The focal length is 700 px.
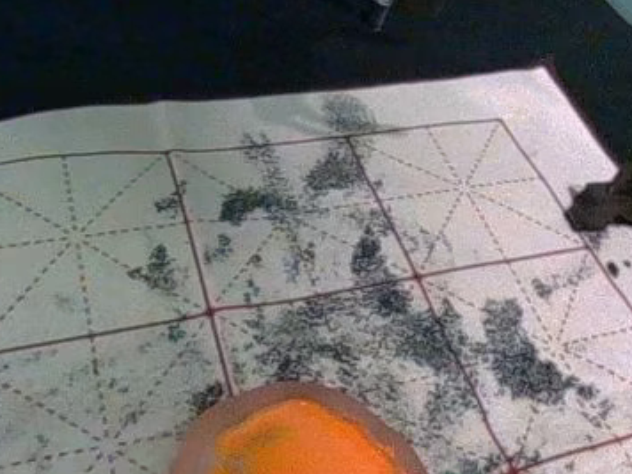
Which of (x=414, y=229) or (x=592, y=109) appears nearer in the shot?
(x=414, y=229)

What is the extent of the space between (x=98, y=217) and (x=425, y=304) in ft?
0.506

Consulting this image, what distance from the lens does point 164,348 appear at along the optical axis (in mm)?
284

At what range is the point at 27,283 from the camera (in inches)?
11.59

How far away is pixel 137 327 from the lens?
0.288 meters

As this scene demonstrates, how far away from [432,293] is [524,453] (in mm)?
82

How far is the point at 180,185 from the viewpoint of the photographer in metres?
0.342

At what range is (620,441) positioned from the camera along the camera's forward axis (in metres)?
0.281

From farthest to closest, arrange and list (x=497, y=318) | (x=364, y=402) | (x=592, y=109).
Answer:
1. (x=592, y=109)
2. (x=497, y=318)
3. (x=364, y=402)

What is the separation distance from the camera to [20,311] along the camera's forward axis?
0.285 meters

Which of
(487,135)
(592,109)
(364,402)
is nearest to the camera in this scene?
(364,402)

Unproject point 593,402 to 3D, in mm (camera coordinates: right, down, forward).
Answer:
(119, 71, 294)

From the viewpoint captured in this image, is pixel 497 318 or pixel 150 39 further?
pixel 150 39

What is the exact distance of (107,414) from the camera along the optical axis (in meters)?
0.262

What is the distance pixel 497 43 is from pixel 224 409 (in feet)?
1.059

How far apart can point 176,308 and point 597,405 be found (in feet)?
0.605

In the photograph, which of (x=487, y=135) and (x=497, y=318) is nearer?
(x=497, y=318)

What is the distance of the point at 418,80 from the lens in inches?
16.82

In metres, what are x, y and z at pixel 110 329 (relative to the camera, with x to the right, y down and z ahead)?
(-0.084, 0.038, 0.286)

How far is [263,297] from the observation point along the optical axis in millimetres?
307

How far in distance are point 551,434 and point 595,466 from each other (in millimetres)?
21

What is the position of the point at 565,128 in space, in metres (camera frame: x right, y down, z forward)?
(0.148, -0.064, 0.416)

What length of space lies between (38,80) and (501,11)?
0.310m
